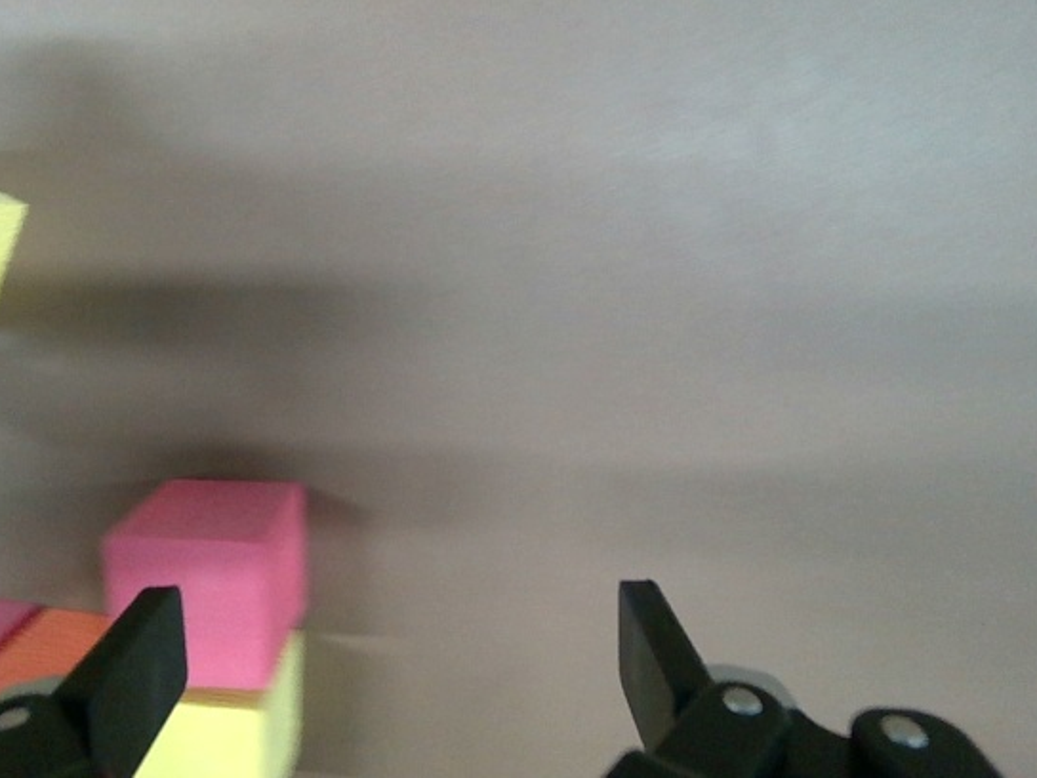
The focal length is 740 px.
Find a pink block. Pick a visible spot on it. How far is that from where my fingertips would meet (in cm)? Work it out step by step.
Where the fingertips would meet: at (404, 592), depth ≈ 16.4 cm
Pink block: at (225, 540), depth ≈ 26.8 cm
Forward = object depth - fingertip depth = 26.8 - 16.4 = 10.4 cm
Right of the fingertips ≈ -7.2 cm
Down from the fingertips ≈ 1.9 cm
Total distance = sqrt(forward^2 + right^2 + down^2) = sqrt(10.4^2 + (-7.2)^2 + 1.9^2) = 12.8 cm
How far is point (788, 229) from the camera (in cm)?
29.7
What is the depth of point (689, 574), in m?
0.320
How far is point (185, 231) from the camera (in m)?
0.307
